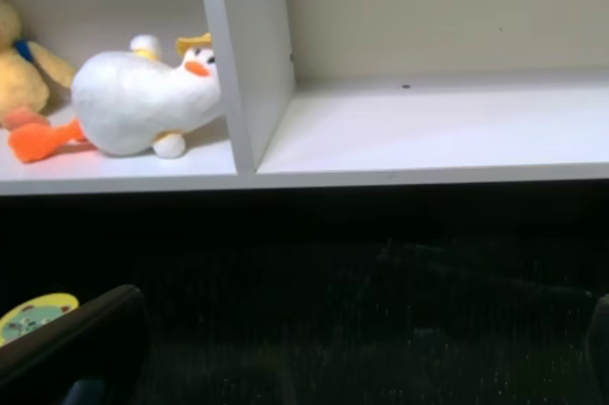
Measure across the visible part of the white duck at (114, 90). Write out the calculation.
True span ≈ 7.6 cm
Opposite edges: (113, 51), (116, 154)
Apparent span = sqrt((116 - 113)^2 + (154 - 51)^2) = 103 px
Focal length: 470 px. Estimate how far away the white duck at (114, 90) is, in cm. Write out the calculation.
Distance = focal length * true span / apparent span = 470 * 7.6 / 103 = 34.7 cm
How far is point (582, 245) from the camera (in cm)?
37.4
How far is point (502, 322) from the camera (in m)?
0.314
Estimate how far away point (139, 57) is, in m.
0.337
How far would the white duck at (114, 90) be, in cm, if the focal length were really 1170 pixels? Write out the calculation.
Distance = focal length * true span / apparent span = 1170 * 7.6 / 103 = 86.3 cm
